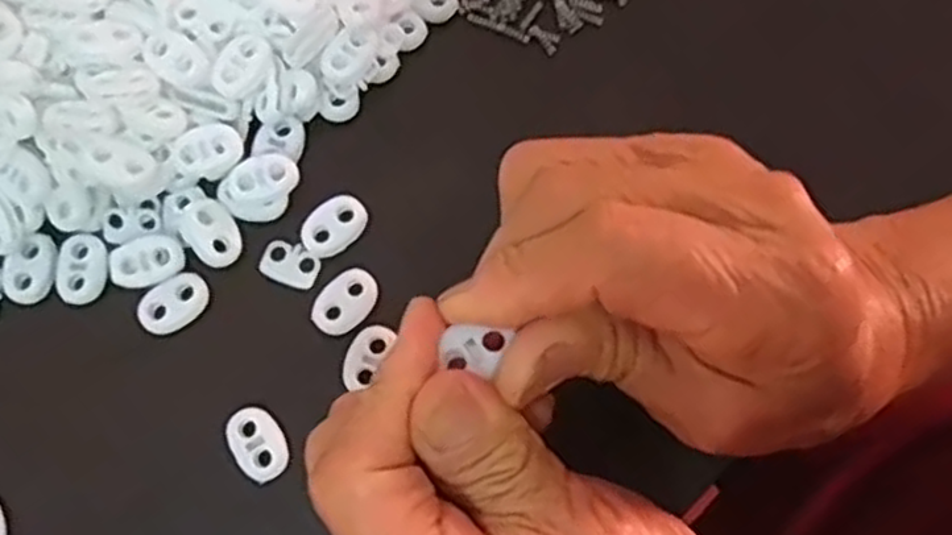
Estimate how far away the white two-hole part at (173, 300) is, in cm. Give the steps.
Endpoints: (141, 326), (206, 283)
Actual span ≈ 2.5 cm
Apparent span = √((206 - 141)² + (326 - 283)²) = 78 px
Focal length ≈ 880 px
Depth = focal length · actual span / apparent span = 880 · 2.5 / 78 = 28.2 cm
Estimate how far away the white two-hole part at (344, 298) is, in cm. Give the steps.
Endpoints: (318, 328), (372, 275)
Actual span ≈ 2.4 cm
Apparent span = √((372 - 318)² + (328 - 275)²) = 76 px
Depth = focal length · actual span / apparent span = 880 · 2.4 / 76 = 27.8 cm
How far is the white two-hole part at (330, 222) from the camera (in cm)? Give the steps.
Endpoints: (305, 248), (361, 201)
Actual span ≈ 2.4 cm
Apparent span = √((361 - 305)² + (248 - 201)²) = 73 px
Depth = focal length · actual span / apparent span = 880 · 2.4 / 73 = 28.9 cm
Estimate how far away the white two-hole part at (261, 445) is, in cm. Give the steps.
Endpoints: (240, 409), (275, 478)
Actual span ≈ 2.4 cm
Apparent span = √((275 - 240)² + (478 - 409)²) = 77 px
Depth = focal length · actual span / apparent span = 880 · 2.4 / 77 = 27.4 cm
